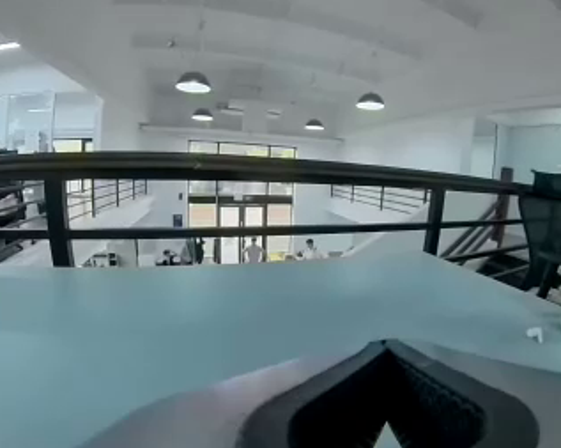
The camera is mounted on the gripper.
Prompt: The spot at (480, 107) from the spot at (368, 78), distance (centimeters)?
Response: ~293.2 centimeters.

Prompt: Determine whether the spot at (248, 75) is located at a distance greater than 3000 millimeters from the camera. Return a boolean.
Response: True

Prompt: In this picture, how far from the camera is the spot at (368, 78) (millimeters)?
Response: ~5619 millimeters.

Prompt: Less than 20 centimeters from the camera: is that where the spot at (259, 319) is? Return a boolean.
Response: False

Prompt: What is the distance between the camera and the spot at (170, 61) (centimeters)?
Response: ~513.7 centimeters.

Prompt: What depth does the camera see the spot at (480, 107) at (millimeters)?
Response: ~3460 millimeters.

